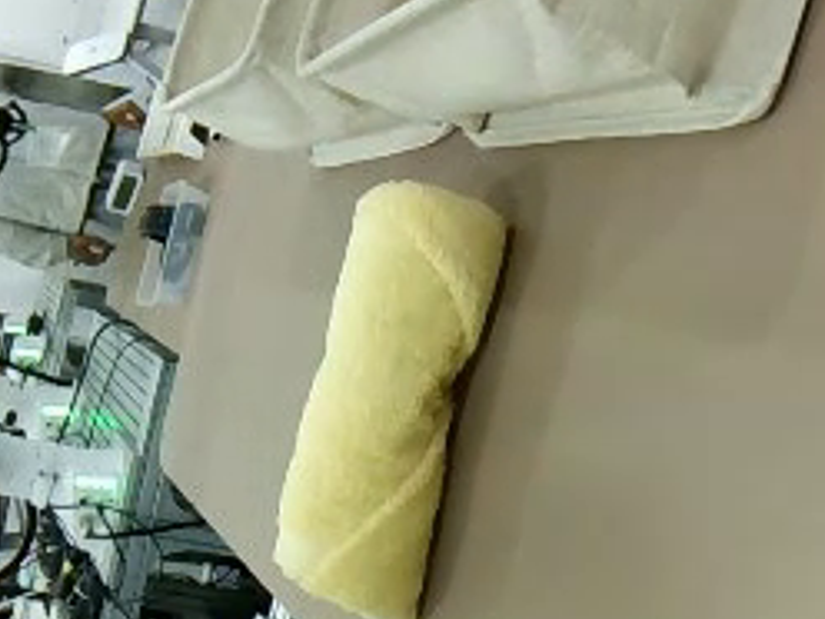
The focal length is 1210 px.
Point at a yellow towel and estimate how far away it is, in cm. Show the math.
Position in the image: (394, 407)
Opposite edges: (337, 606), (440, 189)
Size in the image = √((440 - 337)² + (606 - 189)²) = 430 px
Actual size ≈ 21.3 cm
Distance = focal length · actual size / size in the image = 1210 · 21.3 / 430 = 59.9 cm
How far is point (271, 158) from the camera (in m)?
1.054
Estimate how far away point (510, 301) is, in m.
0.603
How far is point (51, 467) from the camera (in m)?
2.177
